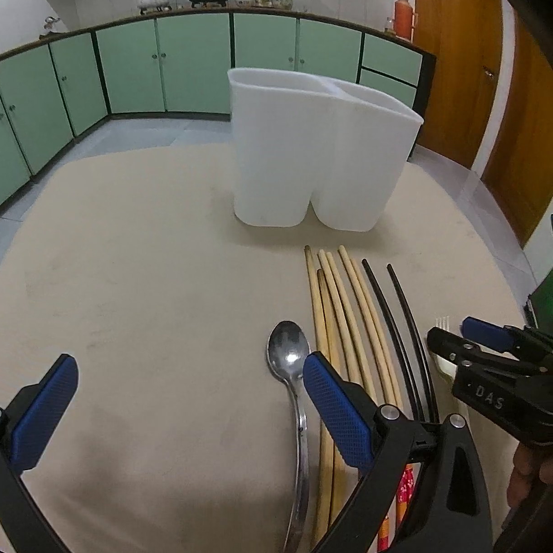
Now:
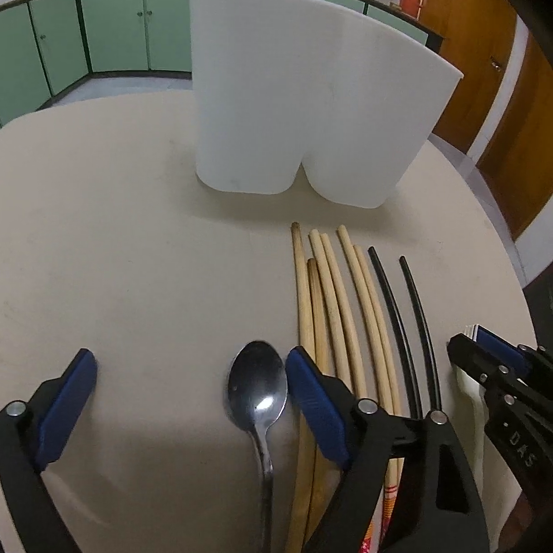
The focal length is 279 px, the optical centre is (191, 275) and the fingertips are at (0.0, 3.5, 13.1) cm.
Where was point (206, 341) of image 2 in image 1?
[250, 326]
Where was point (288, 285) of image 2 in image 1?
[304, 288]
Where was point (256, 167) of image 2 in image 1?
[276, 207]
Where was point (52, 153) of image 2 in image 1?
[109, 196]
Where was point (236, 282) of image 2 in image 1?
[267, 288]
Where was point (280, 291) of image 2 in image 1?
[298, 293]
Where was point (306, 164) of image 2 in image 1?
[313, 203]
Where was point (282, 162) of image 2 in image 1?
[296, 203]
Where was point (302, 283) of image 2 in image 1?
[314, 287]
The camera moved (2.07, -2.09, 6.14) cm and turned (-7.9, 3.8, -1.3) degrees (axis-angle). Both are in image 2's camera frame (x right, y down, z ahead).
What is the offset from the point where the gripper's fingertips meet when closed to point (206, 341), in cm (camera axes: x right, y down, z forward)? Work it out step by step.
In image 1: (250, 326)
Lens distortion: small
With the camera's turn undone = (250, 326) rotated by (7.9, -3.8, 1.3) degrees = (229, 288)
Shift in y = 288 - 341 = -53 px
Pixels from centre = 288 - 275 = 13 px
Depth = (focal length * move down - pixels from centre * move ahead) / shift = (279 * (-2.09) - 13 * 6.14) / (-53) = (-583.11 - 79.82) / (-53) = -662.93 / (-53) = 12.5 cm
Right of the camera = (x - centre x) * depth / focal length = (206 - 191) * 12.5 / 279 = 0.7 cm
Down from the camera = (y - centre y) * depth / focal length = (341 - 275) * 12.5 / 279 = 3.0 cm
From the fingertips = (right, down, depth) - fingertips = (0.7, 3.0, 12.5) - (0.0, 3.5, 13.1) = (0.7, -0.5, -0.6) cm
Would closing now pinch that exact spot? yes
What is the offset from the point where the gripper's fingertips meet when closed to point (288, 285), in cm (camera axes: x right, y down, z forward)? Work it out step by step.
In image 1: (304, 288)
Lens distortion: small
With the camera's turn undone = (304, 288) rotated by (7.9, -3.8, 1.3) degrees = (283, 252)
Shift in y = 252 - 285 = -33 px
Pixels from centre = 252 - 275 = -23 px
Depth = (focal length * move down - pixels from centre * move ahead) / shift = (279 * (-2.09) - (-23) * 6.14) / (-33) = (-583.11 - (-141.22)) / (-33) = -441.89 / (-33) = 13.4 cm
Right of the camera: about 4.9 cm
Down from the camera: about 0.5 cm
From the fingertips = (right, down, depth) - fingertips = (4.9, 0.5, 13.4) - (0.0, 3.5, 13.1) = (4.9, -3.0, 0.3) cm
Would closing now pinch that exact spot? no
